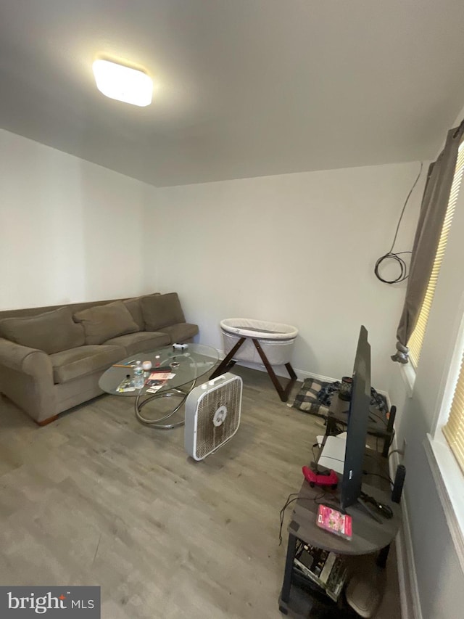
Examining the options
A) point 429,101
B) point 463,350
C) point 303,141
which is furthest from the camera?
point 303,141

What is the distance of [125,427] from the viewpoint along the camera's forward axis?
2.19 m

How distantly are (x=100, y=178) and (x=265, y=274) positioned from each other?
2.38m

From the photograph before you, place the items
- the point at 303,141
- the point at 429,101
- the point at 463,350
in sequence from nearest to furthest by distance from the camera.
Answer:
the point at 463,350, the point at 429,101, the point at 303,141

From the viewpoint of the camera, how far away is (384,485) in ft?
4.00

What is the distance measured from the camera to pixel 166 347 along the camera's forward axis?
9.34 feet

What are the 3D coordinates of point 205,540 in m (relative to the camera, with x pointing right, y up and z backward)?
(-0.14, -1.18, -1.36)

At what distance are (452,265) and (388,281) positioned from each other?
1.46 m

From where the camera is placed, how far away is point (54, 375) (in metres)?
2.16

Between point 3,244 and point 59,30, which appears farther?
point 3,244

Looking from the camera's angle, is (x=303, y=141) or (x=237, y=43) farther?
(x=303, y=141)

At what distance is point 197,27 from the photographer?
118cm

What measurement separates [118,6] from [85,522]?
95.4 inches

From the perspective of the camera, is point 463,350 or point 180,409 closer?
point 463,350

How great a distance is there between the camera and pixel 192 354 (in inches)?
105

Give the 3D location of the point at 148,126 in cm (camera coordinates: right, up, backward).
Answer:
(-67, 146, -213)

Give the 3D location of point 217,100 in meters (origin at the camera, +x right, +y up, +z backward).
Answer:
(-0.09, 1.35, -1.72)

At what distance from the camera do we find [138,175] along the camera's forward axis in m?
3.57

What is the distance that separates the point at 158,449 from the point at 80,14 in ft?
8.08

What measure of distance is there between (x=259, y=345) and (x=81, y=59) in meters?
2.46

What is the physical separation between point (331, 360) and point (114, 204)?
3408 millimetres

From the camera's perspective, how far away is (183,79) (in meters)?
1.54

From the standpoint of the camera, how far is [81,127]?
7.37 ft
